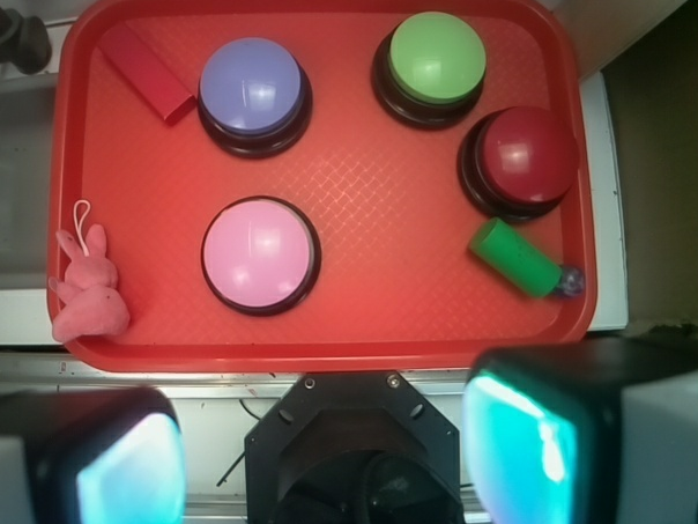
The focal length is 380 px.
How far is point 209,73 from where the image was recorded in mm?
272

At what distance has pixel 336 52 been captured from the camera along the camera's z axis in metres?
0.310

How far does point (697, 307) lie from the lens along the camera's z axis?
25.6 cm

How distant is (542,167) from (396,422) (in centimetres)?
20.5

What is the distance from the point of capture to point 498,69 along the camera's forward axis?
1.051ft

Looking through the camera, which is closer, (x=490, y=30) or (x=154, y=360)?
(x=154, y=360)

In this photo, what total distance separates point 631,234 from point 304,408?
29.7cm

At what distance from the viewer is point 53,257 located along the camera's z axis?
26.9 centimetres

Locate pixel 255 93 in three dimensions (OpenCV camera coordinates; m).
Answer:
(-0.066, -0.121, 0.270)

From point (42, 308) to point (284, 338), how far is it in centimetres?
19.7

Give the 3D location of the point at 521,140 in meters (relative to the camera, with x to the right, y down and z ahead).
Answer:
(0.123, -0.087, 0.276)

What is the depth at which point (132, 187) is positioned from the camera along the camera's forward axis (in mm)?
287

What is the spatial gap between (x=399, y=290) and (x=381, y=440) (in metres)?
0.117

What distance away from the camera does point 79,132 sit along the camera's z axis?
0.286 m

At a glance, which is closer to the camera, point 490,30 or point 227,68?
point 227,68

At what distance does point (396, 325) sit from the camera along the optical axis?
0.960ft

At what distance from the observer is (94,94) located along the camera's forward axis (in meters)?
0.293

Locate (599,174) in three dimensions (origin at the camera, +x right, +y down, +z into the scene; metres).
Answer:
(0.211, -0.074, 0.322)

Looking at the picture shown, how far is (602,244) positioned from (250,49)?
31.9 centimetres

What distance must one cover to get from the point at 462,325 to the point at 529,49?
0.241m

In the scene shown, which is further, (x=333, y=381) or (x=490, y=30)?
(x=490, y=30)
